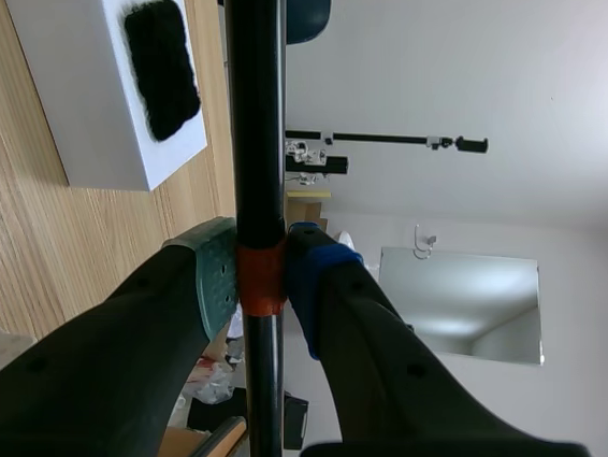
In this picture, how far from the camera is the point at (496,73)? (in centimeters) Approx. 155.6cm.
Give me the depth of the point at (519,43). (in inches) Approx. 55.7in.
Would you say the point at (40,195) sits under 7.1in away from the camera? No.
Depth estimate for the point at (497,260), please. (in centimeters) Approx. 267.0cm.
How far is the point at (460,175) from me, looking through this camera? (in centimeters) Approx. 226.6cm.
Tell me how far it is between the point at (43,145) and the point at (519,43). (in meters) Approx. 1.548m.
